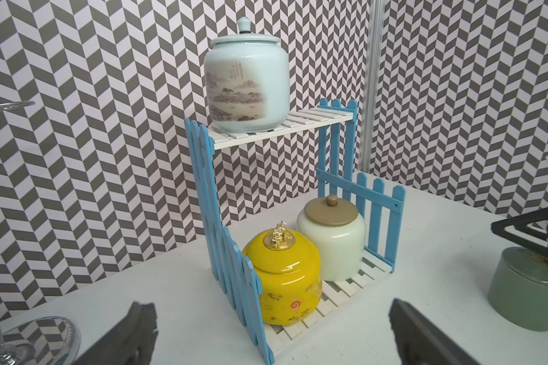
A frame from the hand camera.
Prompt: how far ahead along the gripper direction is the pale blue canister at (244, 83)
(Unit: cm) Just the number.
Response: 26.4

Prompt: Is the target, the pale blue canister at (244, 83), left or right of where the fingers are?
Response: left

Prompt: Gripper frame: the pale blue canister at (244, 83)'s up/down offset from the tool axis? (Unit: cm) Just the number. Positive means down.
Response: -4.1

